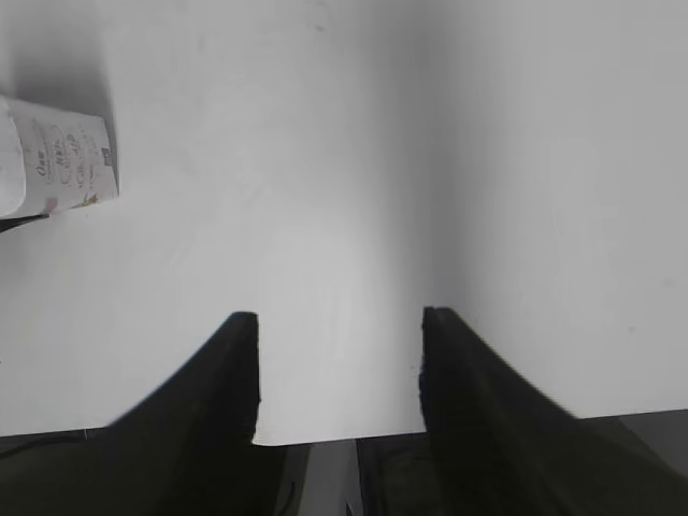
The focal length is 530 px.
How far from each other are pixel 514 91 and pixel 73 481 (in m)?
0.31

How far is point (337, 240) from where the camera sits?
1.111ft

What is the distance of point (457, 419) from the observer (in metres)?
0.09

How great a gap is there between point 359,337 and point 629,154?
0.20m

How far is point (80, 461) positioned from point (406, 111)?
28.7 centimetres

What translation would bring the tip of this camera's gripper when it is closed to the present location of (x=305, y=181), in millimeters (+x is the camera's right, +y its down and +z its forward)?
(-25, -62, 213)

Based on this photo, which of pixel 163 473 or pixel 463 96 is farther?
pixel 463 96

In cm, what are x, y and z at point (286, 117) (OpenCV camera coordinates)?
(-3.8, -7.6, 33.0)

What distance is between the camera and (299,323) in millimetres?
348

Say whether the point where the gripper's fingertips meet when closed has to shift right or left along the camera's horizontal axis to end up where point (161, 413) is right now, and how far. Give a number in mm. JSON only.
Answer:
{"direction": "left", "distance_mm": 26}

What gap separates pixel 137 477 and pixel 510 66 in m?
0.31

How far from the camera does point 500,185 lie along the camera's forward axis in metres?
0.33

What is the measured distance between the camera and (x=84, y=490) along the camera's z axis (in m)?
0.06

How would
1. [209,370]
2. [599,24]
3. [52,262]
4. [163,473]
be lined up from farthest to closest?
[52,262] > [599,24] > [209,370] > [163,473]

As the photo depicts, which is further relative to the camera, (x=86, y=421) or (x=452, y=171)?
(x=86, y=421)

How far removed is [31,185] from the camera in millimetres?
252

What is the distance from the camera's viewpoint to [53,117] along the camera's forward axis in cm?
27.9

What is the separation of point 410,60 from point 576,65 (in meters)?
0.10

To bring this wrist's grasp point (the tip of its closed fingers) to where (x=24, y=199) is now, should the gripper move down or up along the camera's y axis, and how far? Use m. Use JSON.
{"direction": "up", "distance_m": 0.044}

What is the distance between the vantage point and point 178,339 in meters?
0.35

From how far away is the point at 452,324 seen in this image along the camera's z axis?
0.11m

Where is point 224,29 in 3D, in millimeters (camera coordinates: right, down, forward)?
(-75, -128, 325)

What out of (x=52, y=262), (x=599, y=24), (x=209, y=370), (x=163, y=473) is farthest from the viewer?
(x=52, y=262)

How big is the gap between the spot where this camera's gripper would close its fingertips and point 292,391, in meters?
0.25

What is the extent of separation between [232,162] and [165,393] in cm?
26.6

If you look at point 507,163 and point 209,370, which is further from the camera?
point 507,163

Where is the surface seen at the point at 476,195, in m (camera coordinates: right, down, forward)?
(0.081, -0.027, 0.329)
